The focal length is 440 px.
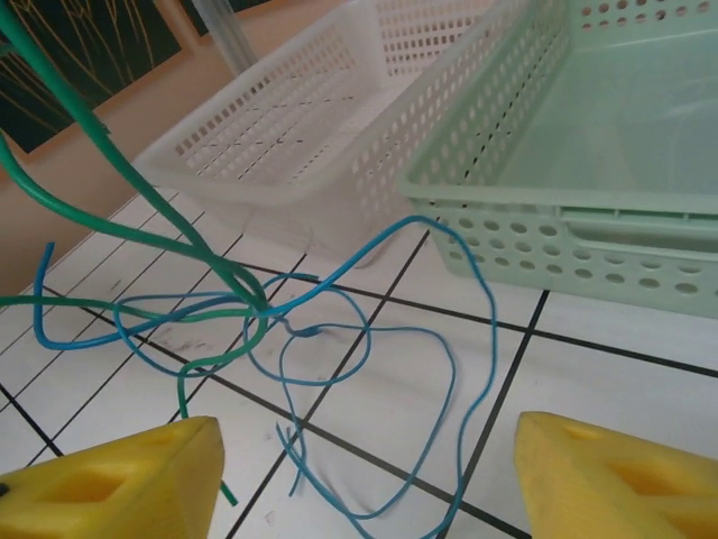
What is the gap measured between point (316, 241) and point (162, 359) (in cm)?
16.2

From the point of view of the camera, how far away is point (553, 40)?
0.397 metres

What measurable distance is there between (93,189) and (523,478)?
759 mm

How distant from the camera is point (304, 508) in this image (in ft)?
0.741

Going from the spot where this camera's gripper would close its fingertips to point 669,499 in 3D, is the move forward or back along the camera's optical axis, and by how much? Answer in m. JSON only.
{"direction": "back", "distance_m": 0.034}

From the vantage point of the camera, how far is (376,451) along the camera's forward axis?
9.14 inches

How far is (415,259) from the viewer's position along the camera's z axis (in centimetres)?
32.3

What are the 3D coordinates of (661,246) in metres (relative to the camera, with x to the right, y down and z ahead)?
(0.133, -0.012, 0.193)

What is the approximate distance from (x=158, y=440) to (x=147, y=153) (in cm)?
38.3

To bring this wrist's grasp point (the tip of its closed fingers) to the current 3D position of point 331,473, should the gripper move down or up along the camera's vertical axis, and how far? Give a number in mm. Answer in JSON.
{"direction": "down", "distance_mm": 71}

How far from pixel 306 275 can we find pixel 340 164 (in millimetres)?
134

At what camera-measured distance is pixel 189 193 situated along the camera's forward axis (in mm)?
320

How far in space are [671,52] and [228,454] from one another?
0.471 meters

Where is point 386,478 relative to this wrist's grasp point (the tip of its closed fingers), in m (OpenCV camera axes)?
(0.012, 0.068, 0.127)

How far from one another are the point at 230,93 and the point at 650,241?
40.1 centimetres

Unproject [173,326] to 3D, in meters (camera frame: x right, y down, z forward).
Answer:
(-0.160, 0.045, 0.382)

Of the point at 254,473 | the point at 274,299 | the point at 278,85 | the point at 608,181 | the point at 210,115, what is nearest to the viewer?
the point at 254,473

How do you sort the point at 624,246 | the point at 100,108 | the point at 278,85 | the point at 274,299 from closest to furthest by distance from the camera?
the point at 624,246, the point at 274,299, the point at 278,85, the point at 100,108

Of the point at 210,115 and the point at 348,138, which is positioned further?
the point at 348,138

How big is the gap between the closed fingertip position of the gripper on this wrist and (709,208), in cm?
15.5

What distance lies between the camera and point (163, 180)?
34.4 cm

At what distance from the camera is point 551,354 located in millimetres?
232

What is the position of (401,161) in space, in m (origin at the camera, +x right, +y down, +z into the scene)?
(0.029, -0.077, 0.303)

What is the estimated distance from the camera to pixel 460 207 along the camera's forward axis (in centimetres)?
23.7

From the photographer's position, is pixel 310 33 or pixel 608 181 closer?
pixel 608 181

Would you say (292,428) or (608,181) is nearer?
(292,428)

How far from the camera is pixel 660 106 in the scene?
33.5 centimetres
